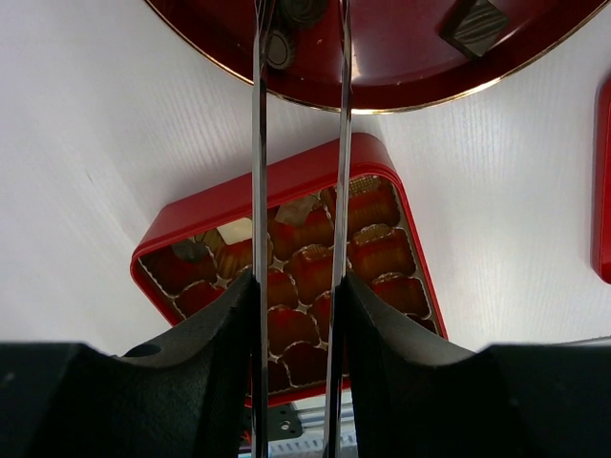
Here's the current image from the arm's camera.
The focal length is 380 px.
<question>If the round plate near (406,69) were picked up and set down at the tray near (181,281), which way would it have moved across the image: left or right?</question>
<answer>left</answer>
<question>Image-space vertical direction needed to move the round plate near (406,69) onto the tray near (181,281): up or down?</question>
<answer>down</answer>
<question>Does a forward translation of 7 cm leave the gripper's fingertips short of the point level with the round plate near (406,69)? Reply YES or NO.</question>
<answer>YES</answer>
